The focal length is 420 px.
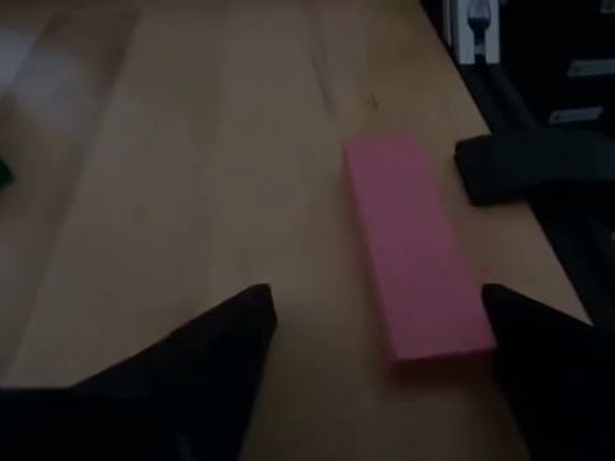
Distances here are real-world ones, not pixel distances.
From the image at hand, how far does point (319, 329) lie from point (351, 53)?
0.13 metres

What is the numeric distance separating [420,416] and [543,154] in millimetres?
90

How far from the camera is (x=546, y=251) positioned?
0.374 ft

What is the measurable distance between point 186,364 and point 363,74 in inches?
5.62

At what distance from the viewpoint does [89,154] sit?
15.1 cm

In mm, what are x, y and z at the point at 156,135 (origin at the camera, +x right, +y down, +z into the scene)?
(-54, -35, 155)

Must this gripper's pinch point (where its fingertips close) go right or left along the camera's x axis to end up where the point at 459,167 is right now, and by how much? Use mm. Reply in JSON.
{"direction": "right", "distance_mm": 31}

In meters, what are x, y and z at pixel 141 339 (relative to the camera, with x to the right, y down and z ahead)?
(-0.041, 0.027, 0.106)

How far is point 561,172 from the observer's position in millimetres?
121

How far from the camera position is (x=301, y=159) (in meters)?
0.14

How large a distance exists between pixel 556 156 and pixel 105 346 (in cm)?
13.9

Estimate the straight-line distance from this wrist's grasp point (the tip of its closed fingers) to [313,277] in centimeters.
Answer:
1.9

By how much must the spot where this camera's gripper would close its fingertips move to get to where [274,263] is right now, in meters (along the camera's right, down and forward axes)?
(-0.027, -0.011, 0.008)

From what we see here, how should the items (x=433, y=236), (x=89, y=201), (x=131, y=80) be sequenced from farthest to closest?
(x=131, y=80), (x=89, y=201), (x=433, y=236)

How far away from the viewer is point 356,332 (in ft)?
0.34

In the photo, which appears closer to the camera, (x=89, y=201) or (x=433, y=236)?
(x=433, y=236)

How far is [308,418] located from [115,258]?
70mm

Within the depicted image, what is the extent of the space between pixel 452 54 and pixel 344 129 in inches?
2.86

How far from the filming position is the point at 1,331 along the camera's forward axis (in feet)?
0.36

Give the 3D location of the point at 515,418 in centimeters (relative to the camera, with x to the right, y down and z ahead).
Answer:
(4.5, 4.1, 8.6)

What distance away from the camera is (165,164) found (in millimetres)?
145

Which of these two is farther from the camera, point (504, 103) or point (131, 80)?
point (131, 80)

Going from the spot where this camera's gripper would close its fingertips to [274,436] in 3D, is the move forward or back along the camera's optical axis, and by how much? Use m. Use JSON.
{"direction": "back", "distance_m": 0.018}

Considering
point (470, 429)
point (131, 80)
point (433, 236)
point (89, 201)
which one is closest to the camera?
point (470, 429)

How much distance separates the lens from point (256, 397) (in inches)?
3.74

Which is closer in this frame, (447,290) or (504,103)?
(447,290)

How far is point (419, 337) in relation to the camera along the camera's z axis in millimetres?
93
